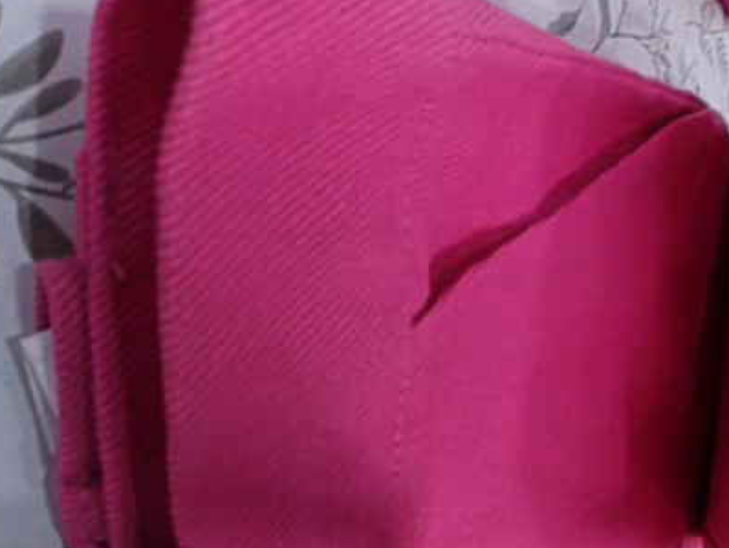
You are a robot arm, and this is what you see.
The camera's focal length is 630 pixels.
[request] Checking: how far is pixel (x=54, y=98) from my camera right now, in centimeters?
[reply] About 7.2 cm.
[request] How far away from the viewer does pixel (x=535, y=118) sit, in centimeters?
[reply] About 13.1 cm.
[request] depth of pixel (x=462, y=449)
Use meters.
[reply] About 0.127 m.
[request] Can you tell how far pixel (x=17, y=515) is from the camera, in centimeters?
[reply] About 7.1 cm.
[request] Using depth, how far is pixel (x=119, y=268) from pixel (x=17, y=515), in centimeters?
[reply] About 3.7 cm.
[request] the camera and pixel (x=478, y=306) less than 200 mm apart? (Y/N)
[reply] Y.
